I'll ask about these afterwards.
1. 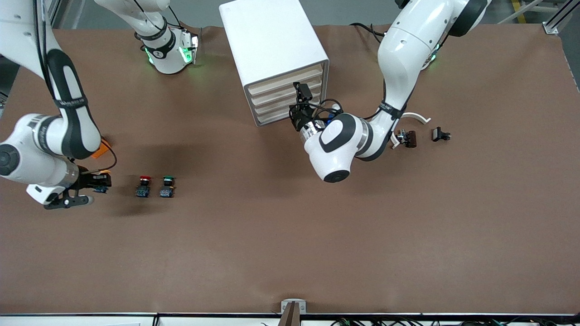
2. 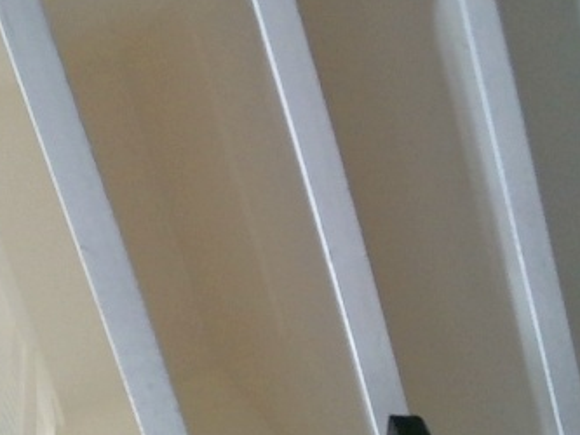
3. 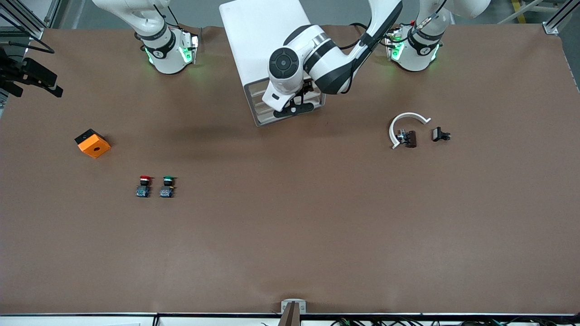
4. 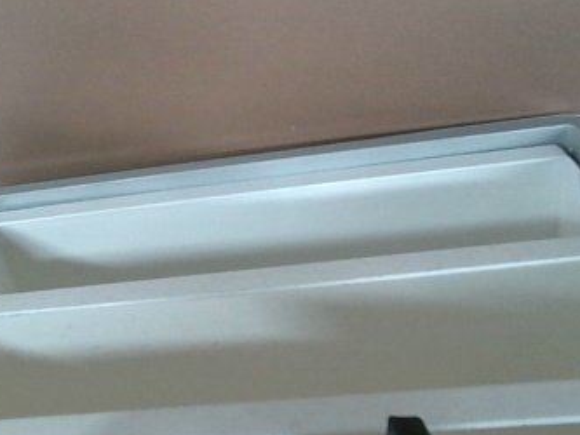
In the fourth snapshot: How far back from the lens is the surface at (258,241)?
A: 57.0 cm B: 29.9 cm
B
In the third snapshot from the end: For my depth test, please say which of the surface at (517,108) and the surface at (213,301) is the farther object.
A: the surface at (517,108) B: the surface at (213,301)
B
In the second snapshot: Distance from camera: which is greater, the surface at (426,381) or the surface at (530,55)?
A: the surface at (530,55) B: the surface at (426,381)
B
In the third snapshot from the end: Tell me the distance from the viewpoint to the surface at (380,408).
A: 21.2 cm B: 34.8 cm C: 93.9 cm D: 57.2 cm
A
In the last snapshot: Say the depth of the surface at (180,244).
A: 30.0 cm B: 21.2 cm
A
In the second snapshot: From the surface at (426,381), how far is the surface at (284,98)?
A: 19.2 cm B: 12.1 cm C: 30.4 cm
A
